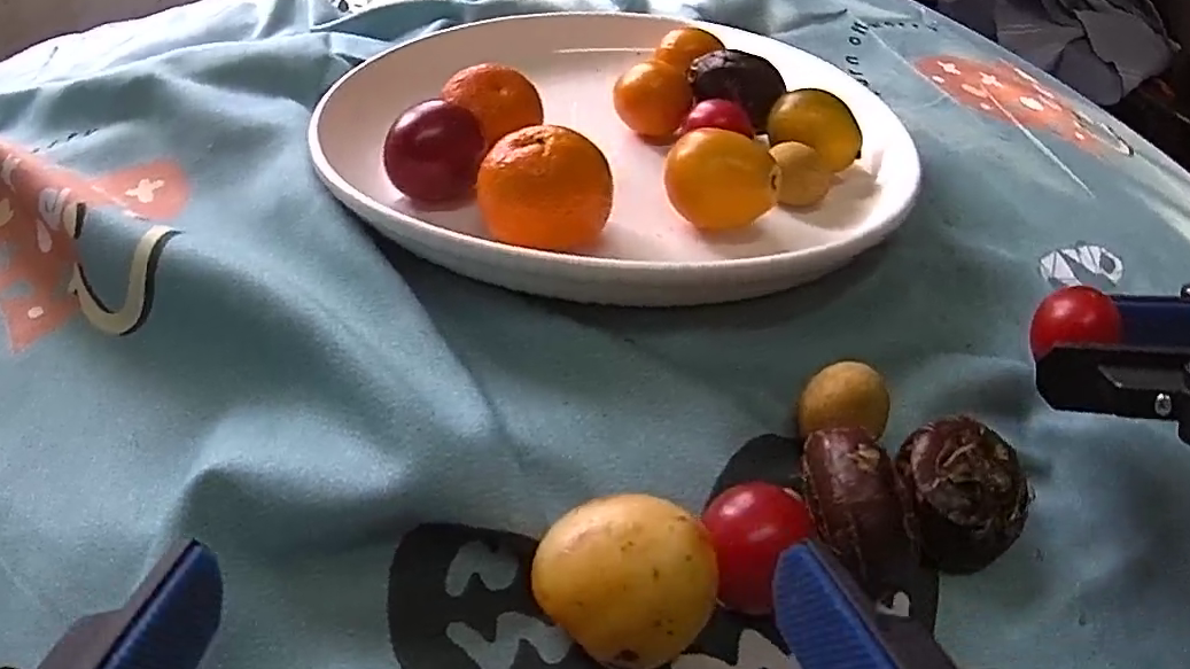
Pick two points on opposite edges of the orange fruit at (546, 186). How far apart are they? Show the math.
True size ≈ 4.4 cm
Edges: (477, 178), (612, 195)
Size in pixels = √((612 − 477)² + (195 − 178)²) = 136 px
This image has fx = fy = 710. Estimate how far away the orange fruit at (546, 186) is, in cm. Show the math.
Distance = focal length × true size / size in pixels = 710 × 4.4 / 136 = 23.0 cm
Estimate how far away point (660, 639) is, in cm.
12.8
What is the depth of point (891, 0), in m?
0.465
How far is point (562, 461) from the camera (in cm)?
17.7
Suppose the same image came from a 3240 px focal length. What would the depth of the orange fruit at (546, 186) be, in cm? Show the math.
Distance = focal length × true size / size in pixels = 3240 × 4.4 / 136 = 104.8 cm
